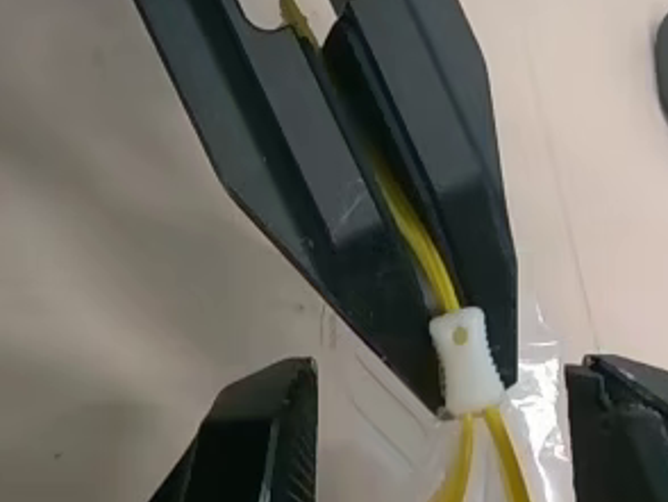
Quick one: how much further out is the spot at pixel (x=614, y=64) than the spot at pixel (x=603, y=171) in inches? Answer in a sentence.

Subtracting the depth of the spot at pixel (x=603, y=171) from that of the spot at pixel (x=614, y=64) gives 2.6in.

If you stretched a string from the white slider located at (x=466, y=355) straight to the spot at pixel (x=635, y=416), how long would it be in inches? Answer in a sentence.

The distance of the white slider located at (x=466, y=355) from the spot at pixel (x=635, y=416) is about 1.5in.

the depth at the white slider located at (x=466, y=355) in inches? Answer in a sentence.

The estimated depth of the white slider located at (x=466, y=355) from the camera is 4.4in.

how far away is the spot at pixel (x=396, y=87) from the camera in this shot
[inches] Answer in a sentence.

Along the camera's viewing axis, the spot at pixel (x=396, y=87) is 4.4in out.

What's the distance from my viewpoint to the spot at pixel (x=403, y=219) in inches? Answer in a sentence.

The z-distance from the camera to the spot at pixel (x=403, y=219) is 4.5in.

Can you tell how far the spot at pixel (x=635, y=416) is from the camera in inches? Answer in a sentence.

As far as I can tell, the spot at pixel (x=635, y=416) is 2.9in from the camera.

